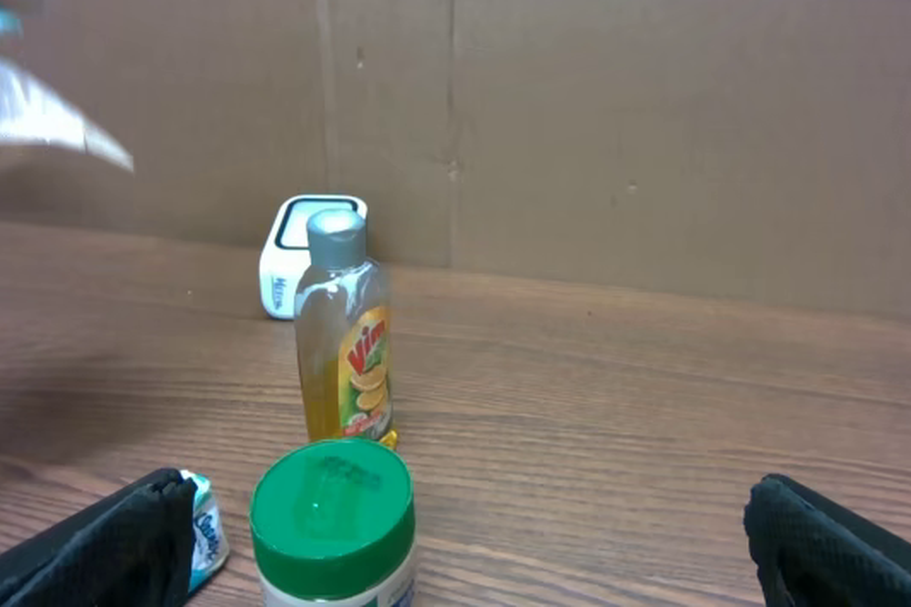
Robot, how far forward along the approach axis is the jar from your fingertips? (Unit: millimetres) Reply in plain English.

About 89 mm, forward only.

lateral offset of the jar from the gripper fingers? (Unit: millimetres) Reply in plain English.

Roughly 60 mm to the left for the jar.

